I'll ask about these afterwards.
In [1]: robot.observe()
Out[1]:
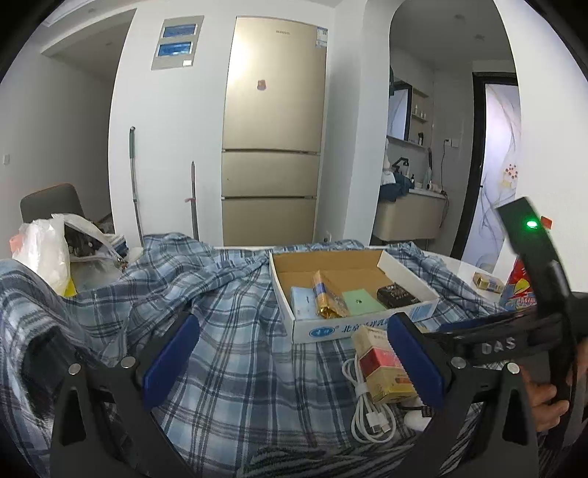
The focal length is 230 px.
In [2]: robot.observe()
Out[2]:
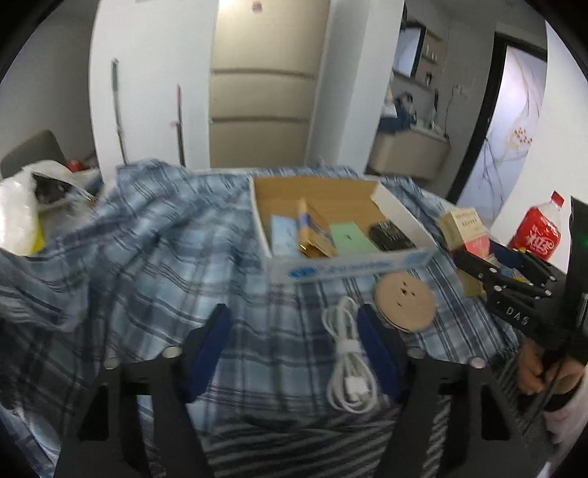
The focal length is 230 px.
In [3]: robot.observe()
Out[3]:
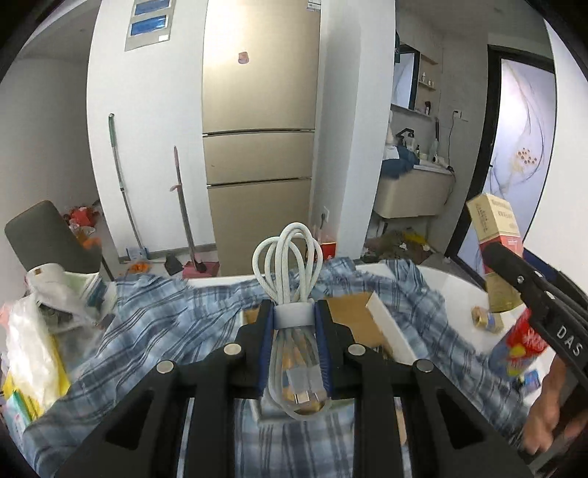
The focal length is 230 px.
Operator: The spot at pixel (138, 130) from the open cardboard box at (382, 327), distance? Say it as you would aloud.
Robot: One thousand six hundred thirty-five millimetres.
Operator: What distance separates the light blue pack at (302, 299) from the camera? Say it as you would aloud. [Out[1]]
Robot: Two hundred ninety-six millimetres.
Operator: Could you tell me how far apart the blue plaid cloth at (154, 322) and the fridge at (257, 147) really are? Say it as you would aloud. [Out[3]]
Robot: Eight hundred sixty-five millimetres.
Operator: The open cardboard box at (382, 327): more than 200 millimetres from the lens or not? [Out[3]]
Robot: Yes.
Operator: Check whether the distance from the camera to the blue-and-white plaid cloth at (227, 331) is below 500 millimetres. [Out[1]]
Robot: Yes.
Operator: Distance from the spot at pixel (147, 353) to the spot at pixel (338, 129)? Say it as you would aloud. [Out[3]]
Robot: One thousand four hundred sixteen millimetres.
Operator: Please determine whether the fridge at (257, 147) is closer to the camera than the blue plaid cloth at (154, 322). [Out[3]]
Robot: No.
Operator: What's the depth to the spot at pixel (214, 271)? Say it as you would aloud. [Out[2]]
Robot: Two hundred thirty-six millimetres.
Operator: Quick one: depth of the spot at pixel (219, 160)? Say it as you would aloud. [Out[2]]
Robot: One thousand fifty-four millimetres.
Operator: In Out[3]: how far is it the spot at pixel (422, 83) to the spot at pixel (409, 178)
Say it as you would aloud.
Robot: One thousand eleven millimetres.
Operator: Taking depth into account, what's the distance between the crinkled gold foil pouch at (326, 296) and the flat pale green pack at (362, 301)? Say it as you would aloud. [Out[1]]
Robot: Ninety-one millimetres.
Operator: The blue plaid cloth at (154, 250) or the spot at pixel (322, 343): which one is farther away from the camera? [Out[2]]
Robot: The blue plaid cloth at (154, 250).
